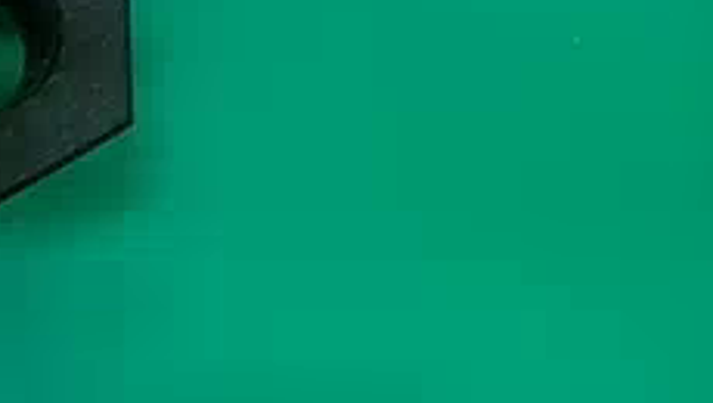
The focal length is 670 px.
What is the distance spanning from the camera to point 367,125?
1.693 ft

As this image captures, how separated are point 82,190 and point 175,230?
0.071 metres

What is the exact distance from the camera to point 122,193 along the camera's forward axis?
493 millimetres

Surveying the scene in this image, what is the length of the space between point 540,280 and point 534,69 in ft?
0.567

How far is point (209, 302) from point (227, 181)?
91 millimetres

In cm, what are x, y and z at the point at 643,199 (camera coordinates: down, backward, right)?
(-0.1, -56.0, 24.5)

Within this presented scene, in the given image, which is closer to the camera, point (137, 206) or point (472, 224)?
point (137, 206)

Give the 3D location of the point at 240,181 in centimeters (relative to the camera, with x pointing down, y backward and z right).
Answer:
(-1.5, -50.4, -8.6)

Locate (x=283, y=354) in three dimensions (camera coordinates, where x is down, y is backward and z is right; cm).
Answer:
(11.7, -51.6, -5.5)

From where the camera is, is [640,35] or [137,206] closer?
[137,206]

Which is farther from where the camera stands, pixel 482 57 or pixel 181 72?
pixel 482 57

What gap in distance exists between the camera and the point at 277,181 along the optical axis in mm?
508

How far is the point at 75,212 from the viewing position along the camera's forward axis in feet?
1.606

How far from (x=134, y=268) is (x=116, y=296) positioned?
0.079ft

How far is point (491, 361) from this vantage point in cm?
54.5

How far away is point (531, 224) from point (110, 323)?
1.093ft

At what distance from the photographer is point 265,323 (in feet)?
1.681

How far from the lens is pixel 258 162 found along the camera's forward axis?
0.505 m

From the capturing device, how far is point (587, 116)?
0.545 metres

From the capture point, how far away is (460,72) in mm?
525

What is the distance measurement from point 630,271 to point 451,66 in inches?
9.21

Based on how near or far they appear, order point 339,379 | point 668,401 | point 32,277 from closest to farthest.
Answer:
point 32,277
point 339,379
point 668,401

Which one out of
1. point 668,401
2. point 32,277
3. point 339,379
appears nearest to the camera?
point 32,277
